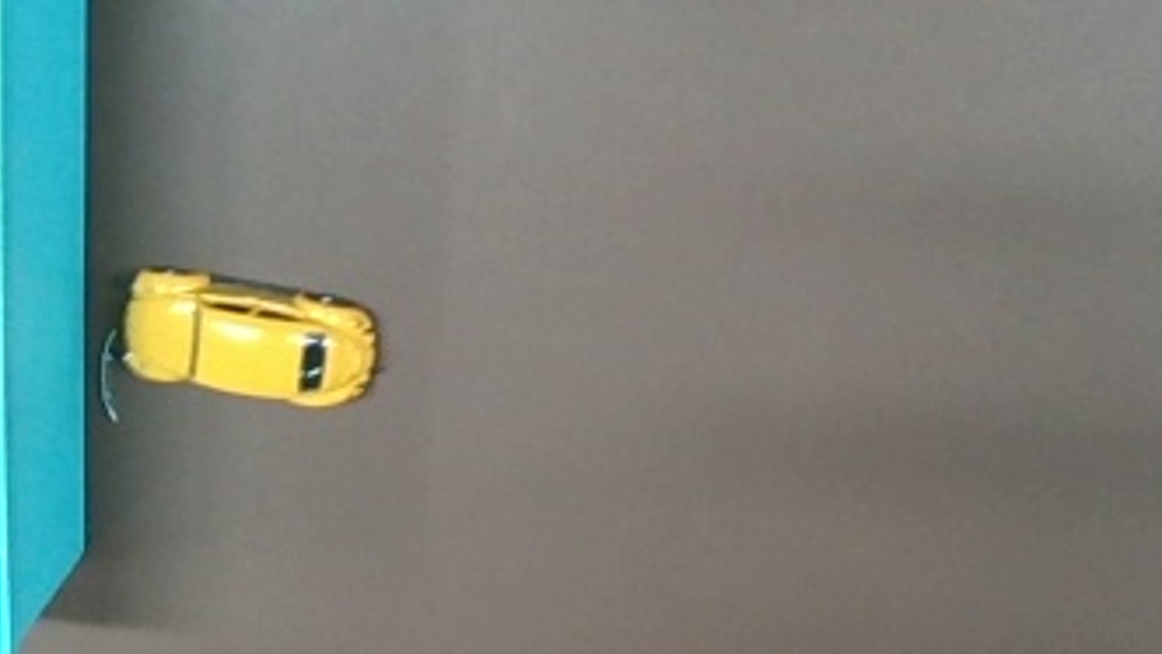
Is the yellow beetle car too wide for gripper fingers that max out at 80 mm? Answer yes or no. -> No.
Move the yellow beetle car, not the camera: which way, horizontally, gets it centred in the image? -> Right.
